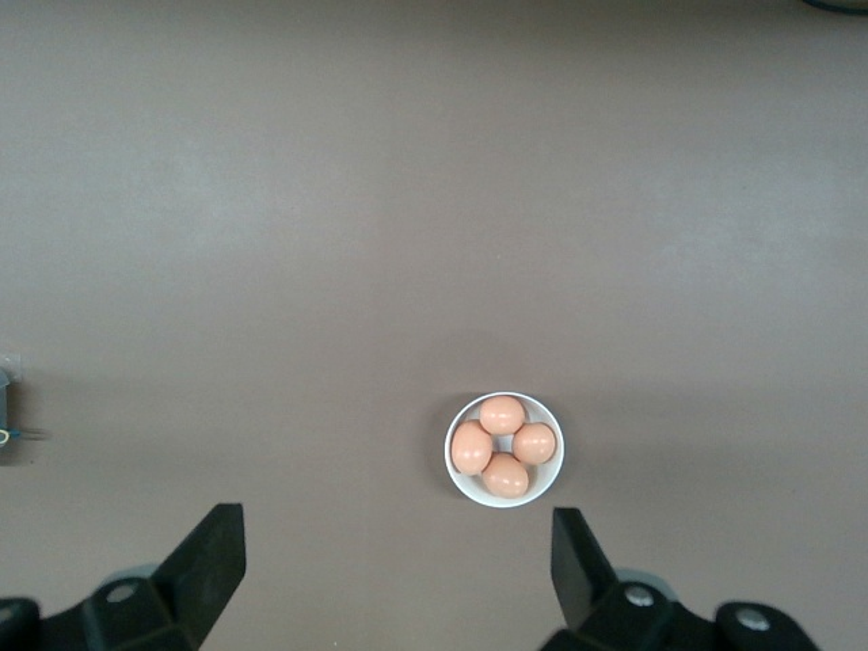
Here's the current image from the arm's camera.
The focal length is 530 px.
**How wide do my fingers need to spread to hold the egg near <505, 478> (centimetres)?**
4.3 cm

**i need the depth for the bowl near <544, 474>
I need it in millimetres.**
530 mm

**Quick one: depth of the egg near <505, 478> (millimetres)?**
507 mm

